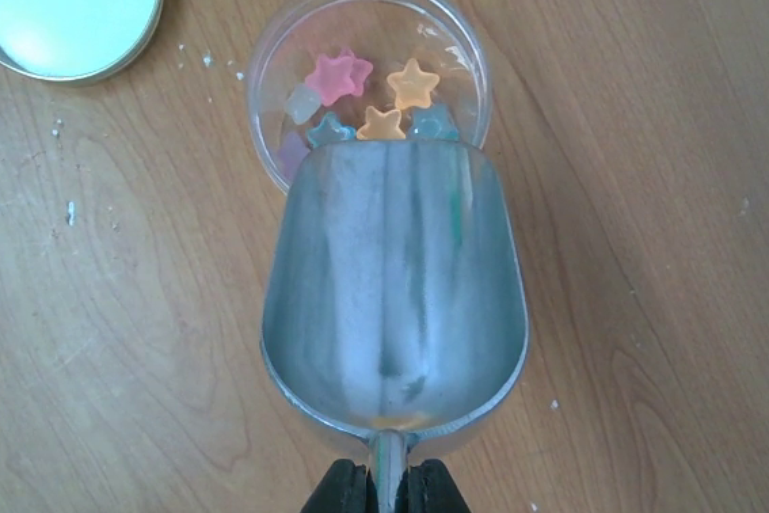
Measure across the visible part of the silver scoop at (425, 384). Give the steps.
Physical size ≈ 4.6 cm
Opposite edges: (277, 384), (513, 384)
Size in the image = 513 - 277 = 236 px
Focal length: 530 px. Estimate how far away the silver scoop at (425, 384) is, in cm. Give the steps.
Distance from the camera = focal length × physical size / size in the image = 530 × 4.6 / 236 = 10.3 cm
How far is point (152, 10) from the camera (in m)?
0.221
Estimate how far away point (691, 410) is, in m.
0.247
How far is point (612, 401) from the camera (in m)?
0.245
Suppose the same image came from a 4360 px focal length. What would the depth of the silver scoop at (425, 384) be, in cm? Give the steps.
Distance from the camera = focal length × physical size / size in the image = 4360 × 4.6 / 236 = 85.0 cm
